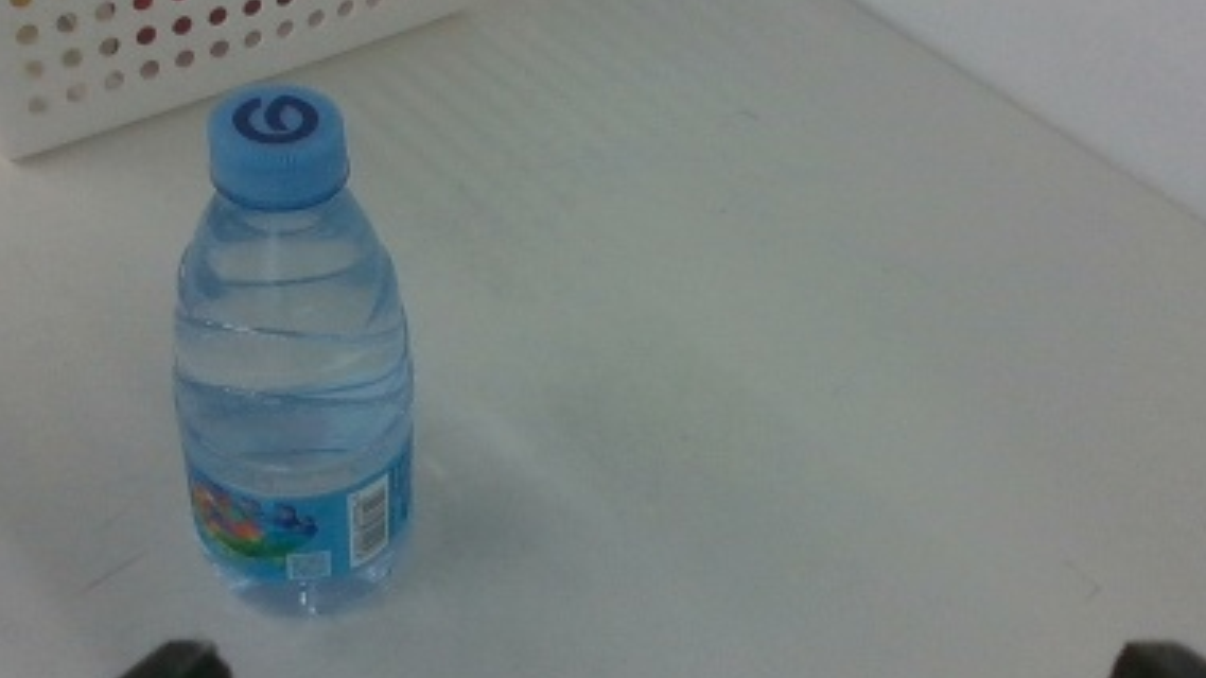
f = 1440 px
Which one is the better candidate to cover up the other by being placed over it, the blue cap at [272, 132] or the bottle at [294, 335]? The bottle
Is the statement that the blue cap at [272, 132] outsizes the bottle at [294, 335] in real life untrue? Yes
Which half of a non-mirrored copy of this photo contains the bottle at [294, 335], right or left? Left
